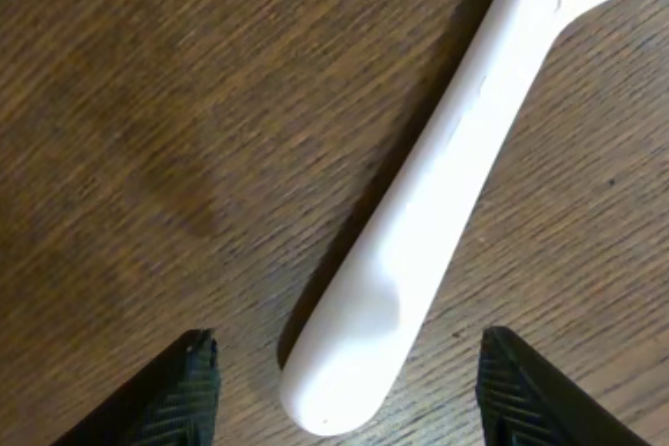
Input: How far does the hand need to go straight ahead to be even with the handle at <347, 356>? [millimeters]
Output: Around 13 mm
